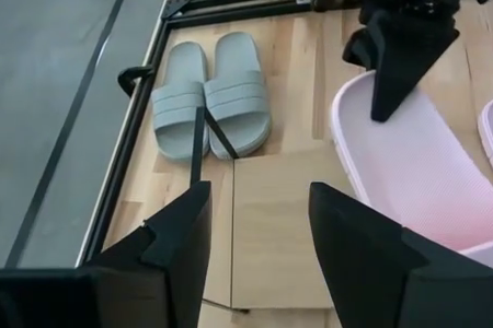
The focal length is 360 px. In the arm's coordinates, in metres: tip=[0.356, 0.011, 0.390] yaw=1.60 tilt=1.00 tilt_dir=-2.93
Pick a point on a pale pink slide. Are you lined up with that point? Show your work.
Pale pink slide: pixel (419, 180)
Going straight down, the gripper lands: below the image
Gap right in the image: about 0.084 m
Gap up in the image: about 0.070 m
Image right, in the arm's axes = (cos(yaw), sin(yaw)) = (cos(1.60), sin(1.60)) = (-0.029, 1.000)
Image up, in the arm's axes = (-sin(yaw), cos(yaw)) = (-1.000, -0.029)
Move = gap right * image right + gap up * image up = 0.084 * (-0.029, 1.000) + 0.070 * (-1.000, -0.029) = (-0.072, 0.082) m
Goal = tip + move = (0.356, 0.011) + (-0.072, 0.082) = (0.284, 0.093) m
Distance to move = sqrt((-0.072)^2 + 0.082^2) = 0.109 m
Lined up (within 0.02 m)? 0.109 >= 0.02, so no
